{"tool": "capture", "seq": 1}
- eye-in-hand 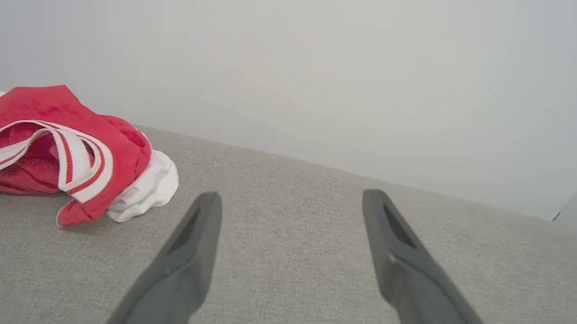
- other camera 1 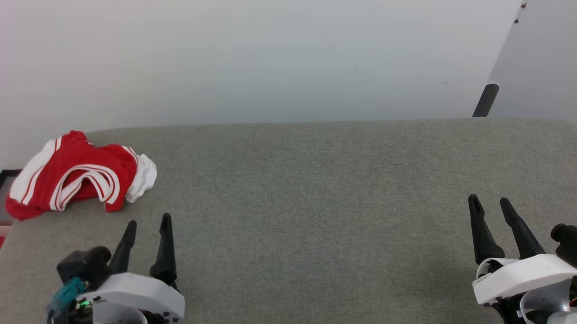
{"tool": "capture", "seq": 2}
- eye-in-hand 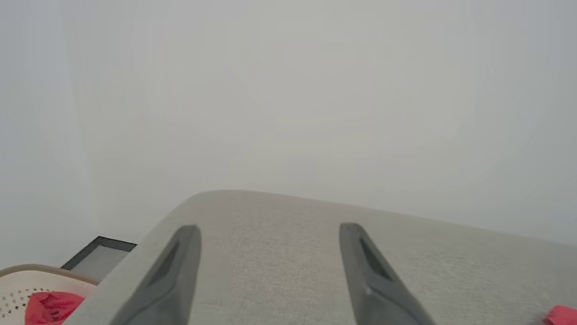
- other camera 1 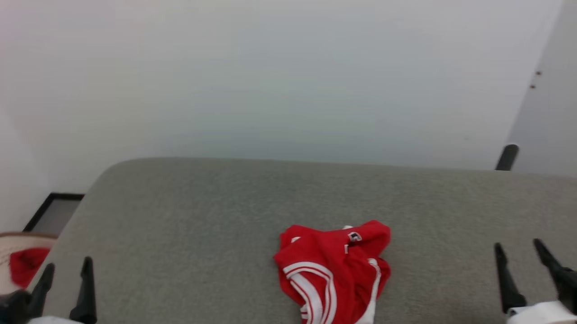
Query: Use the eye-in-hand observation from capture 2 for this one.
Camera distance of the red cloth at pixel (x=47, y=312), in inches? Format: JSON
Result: {"estimate_in": 22.2}
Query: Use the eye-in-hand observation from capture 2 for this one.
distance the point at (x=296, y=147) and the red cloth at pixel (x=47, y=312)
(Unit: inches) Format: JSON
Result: {"estimate_in": 20.3}
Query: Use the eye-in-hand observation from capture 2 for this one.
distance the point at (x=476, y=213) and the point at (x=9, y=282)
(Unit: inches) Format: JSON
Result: {"estimate_in": 32.8}
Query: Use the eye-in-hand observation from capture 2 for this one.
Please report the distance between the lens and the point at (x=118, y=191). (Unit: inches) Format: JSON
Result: {"estimate_in": 29.7}
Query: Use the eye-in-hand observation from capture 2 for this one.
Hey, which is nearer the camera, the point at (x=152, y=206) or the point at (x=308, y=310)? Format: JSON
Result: {"estimate": "point at (x=308, y=310)"}
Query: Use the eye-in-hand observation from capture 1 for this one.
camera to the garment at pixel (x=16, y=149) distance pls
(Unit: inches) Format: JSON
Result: {"estimate_in": 10.9}
